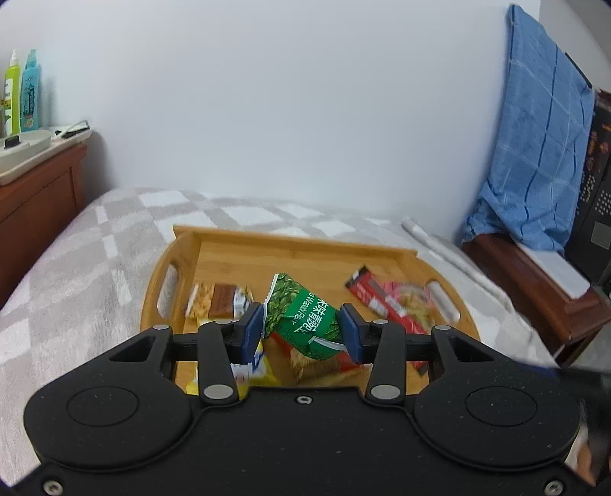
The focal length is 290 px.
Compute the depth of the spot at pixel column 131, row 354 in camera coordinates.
8cm
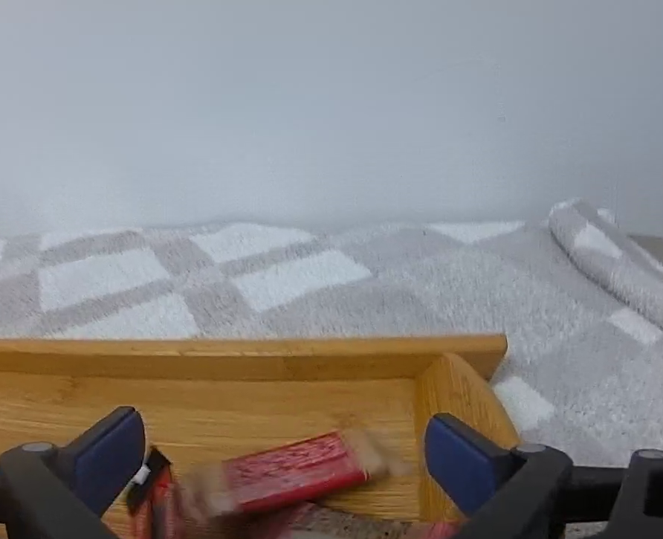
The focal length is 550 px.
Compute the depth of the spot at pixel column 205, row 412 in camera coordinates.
24cm
